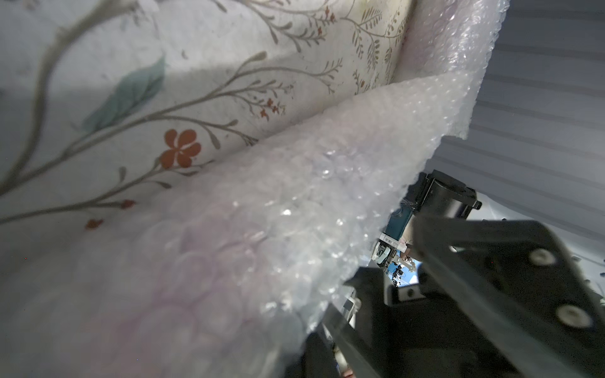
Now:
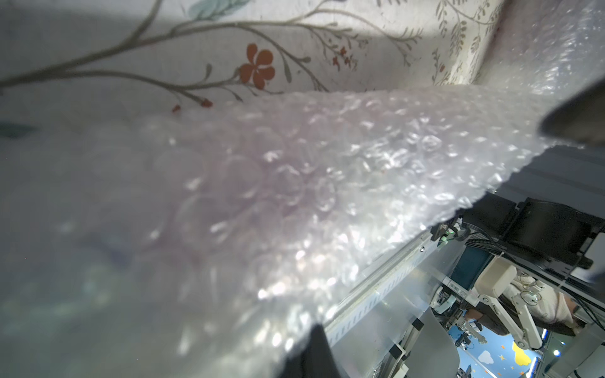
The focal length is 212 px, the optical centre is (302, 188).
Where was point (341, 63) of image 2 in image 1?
[269, 113]
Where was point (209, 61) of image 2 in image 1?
[121, 164]
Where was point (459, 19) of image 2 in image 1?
[372, 39]
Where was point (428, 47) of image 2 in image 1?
[348, 71]
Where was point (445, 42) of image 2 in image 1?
[363, 61]
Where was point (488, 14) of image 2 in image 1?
[396, 28]
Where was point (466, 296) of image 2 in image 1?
[397, 246]
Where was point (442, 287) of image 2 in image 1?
[380, 242]
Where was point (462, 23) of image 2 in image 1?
[375, 42]
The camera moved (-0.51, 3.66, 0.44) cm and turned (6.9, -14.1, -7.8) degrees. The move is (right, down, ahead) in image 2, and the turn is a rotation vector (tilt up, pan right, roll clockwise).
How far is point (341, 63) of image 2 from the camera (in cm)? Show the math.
Same point in image 1: (269, 113)
Lens distortion: small, but non-square pixels can throw off triangulation
Depth by eye ≈ 10.7 cm
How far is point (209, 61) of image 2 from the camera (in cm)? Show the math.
Same point in image 1: (121, 164)
Lens distortion: small, but non-square pixels can throw off triangulation
Depth by eye ≈ 7.3 cm
